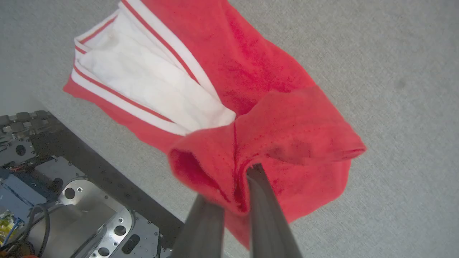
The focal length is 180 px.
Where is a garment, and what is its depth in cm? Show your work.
Position in the image: (180, 71)
Endpoints: (111, 15), (327, 202)
Apparent span = sqrt((327 - 111)^2 + (202 - 15)^2) = 286 px
Real span ≈ 26.6 cm
Depth = focal length * real span / apparent span = 180 * 26.6 / 286 = 16.7 cm
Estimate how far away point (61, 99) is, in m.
0.19
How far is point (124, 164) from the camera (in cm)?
19.9
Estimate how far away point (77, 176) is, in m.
0.42
